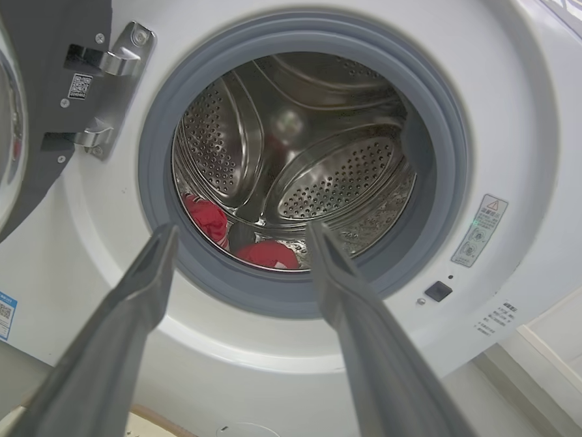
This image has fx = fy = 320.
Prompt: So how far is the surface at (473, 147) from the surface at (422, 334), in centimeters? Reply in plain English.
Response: A string stretched from the surface at (473, 147) to the surface at (422, 334) would measure 23.4 centimeters.

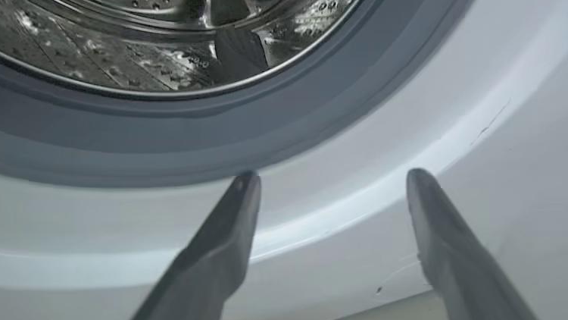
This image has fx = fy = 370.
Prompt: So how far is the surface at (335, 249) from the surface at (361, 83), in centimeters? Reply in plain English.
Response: A string stretched from the surface at (335, 249) to the surface at (361, 83) would measure 15.9 centimeters.

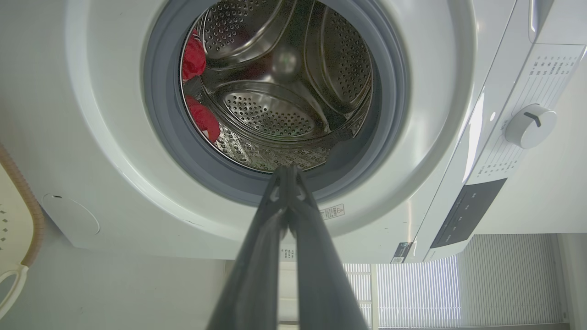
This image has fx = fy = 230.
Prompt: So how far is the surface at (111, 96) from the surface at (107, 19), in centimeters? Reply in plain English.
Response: A string stretched from the surface at (111, 96) to the surface at (107, 19) would measure 9.8 centimeters.

